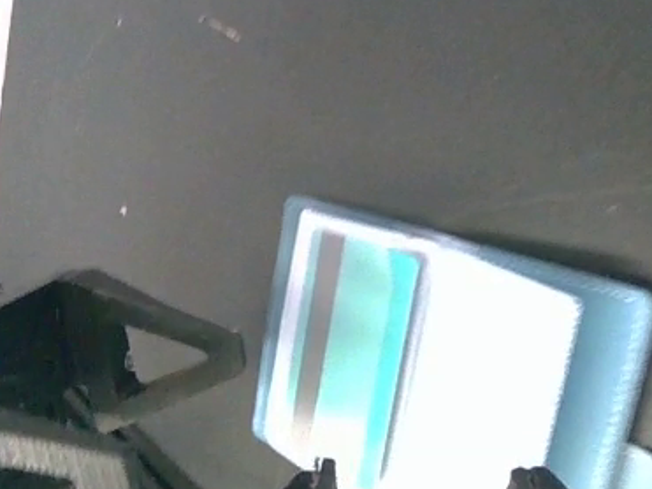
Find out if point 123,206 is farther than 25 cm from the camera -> yes
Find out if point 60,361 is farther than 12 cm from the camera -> yes
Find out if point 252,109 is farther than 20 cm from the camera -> yes
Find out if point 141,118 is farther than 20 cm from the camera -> yes
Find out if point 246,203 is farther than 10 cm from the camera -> yes
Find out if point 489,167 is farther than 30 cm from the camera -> no
